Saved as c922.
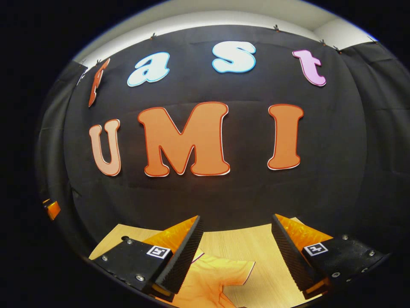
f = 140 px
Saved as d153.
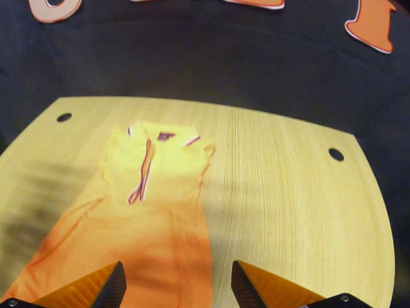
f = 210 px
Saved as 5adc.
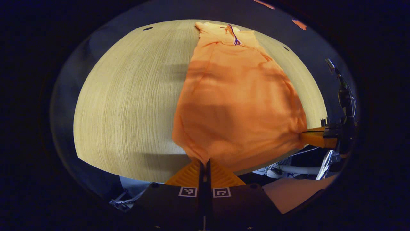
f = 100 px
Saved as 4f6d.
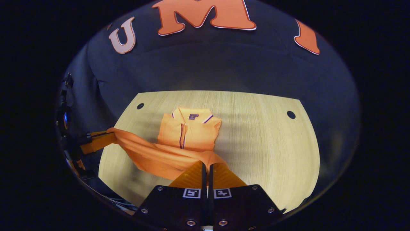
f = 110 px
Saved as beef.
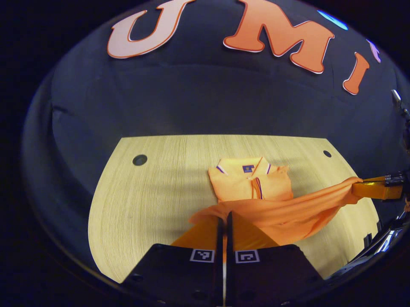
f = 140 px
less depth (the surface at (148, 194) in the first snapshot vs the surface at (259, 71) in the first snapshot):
surface at (259, 71) in the first snapshot
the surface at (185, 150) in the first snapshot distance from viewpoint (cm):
52
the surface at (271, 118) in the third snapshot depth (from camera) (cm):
17
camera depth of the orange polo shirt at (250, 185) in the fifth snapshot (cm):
35
